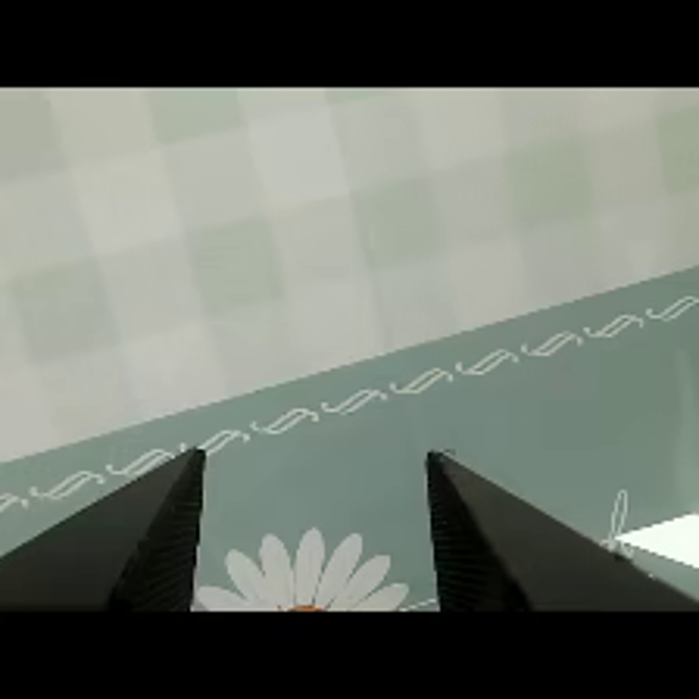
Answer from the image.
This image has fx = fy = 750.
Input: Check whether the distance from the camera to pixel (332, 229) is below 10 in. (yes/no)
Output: no
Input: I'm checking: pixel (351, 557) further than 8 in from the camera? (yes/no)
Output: yes
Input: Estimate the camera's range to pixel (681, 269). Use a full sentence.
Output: The distance between the lens and pixel (681, 269) is 15.1 in.
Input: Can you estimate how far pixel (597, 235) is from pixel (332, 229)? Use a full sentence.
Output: Pixel (597, 235) lies at a distance from pixel (332, 229) of about 5.3 in.
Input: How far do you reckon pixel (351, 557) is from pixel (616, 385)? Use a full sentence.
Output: Pixel (351, 557) and pixel (616, 385) sit about 6.4 in from each other.
